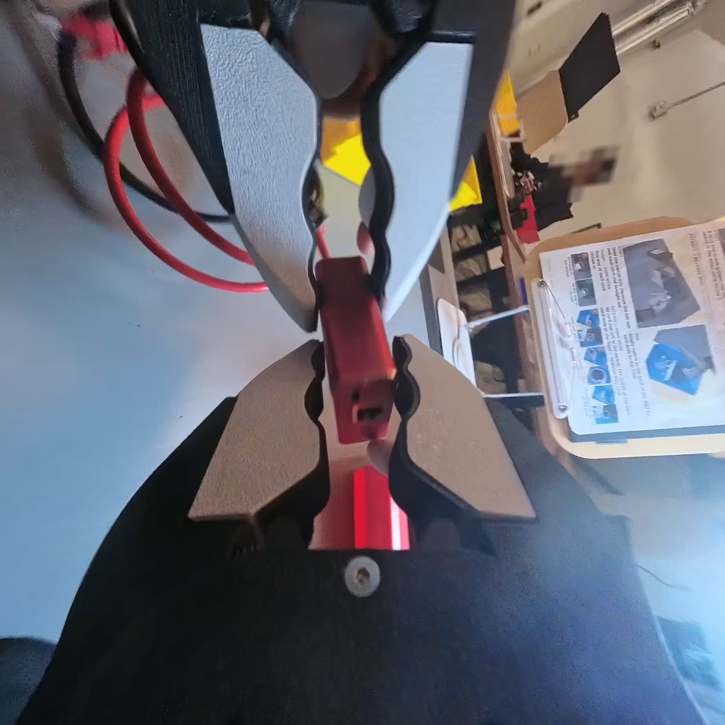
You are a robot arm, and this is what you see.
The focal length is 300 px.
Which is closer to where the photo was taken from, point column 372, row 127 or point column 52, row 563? Looking at point column 372, row 127 and point column 52, row 563, what sits nearer the lens is point column 372, row 127.
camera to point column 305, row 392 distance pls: By my estimate, point column 305, row 392 is 0.095 m from the camera.
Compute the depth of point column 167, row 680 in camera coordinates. Point column 167, row 680 has a depth from the camera of 0.040 m.
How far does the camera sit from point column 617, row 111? The image puts point column 617, row 111 at a depth of 3.608 m.
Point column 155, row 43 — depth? The camera is separated from point column 155, row 43 by 0.071 m.
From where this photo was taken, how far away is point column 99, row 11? The estimated depth of point column 99, row 11 from the camera is 0.156 m.
